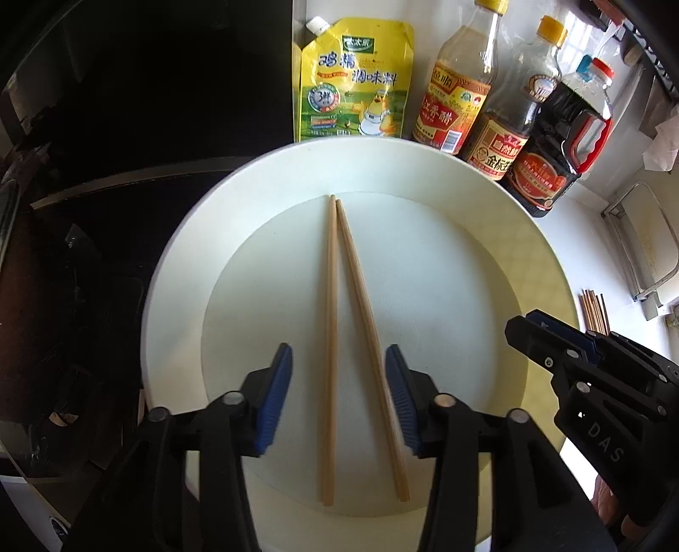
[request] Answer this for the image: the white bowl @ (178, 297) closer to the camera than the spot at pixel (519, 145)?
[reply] Yes
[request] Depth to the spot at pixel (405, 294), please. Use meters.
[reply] Approximately 0.190 m
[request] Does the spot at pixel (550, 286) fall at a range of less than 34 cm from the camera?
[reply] Yes
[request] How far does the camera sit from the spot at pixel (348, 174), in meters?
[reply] Approximately 0.207 m
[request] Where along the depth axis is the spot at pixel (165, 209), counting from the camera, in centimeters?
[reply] Approximately 23.3 cm
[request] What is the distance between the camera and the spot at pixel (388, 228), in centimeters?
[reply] Approximately 21.3 cm
